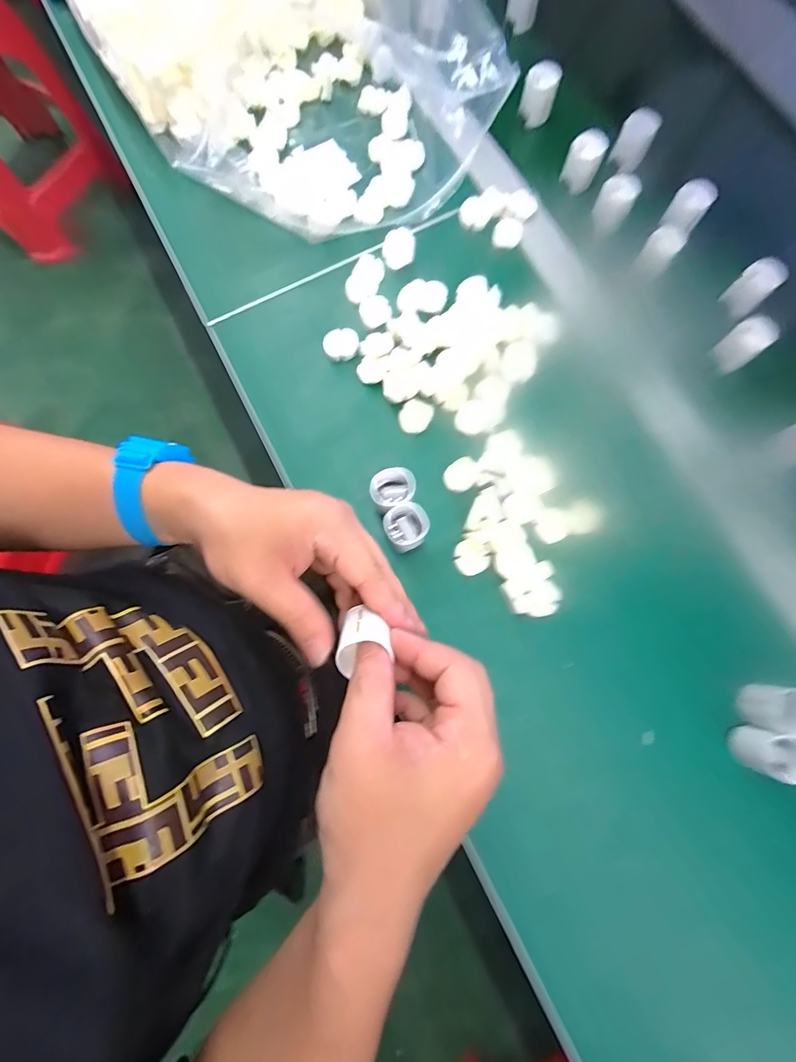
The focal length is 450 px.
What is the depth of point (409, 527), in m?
0.337
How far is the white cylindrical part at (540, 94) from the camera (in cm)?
45.8
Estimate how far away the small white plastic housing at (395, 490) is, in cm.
35.8
